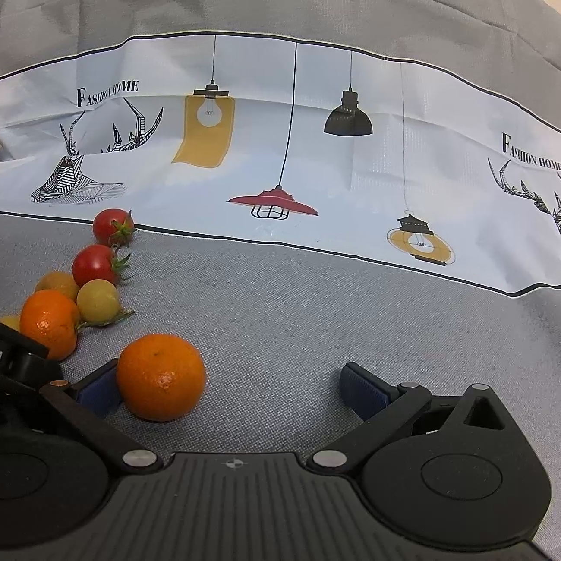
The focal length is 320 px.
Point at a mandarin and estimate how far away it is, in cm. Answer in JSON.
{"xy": [160, 370], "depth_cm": 12.4}
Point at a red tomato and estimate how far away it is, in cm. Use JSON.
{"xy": [112, 226], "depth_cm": 22.0}
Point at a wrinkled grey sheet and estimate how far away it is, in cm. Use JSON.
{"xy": [271, 338], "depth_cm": 17.1}
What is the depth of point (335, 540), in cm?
3.6
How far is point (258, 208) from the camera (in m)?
0.28
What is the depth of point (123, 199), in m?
0.29
